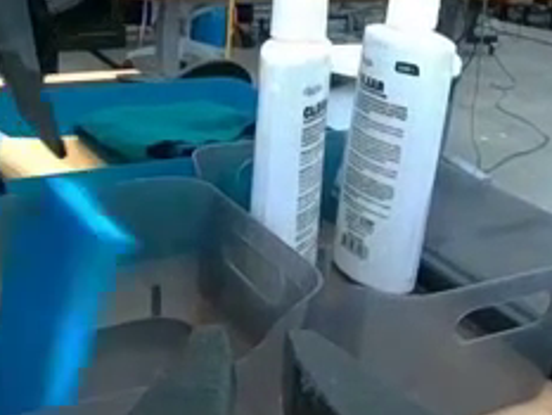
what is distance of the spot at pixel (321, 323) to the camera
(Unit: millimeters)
around 327 millimeters

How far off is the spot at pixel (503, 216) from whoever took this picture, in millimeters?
around 427 millimeters

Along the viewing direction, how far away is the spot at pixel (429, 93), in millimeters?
around 423 millimeters

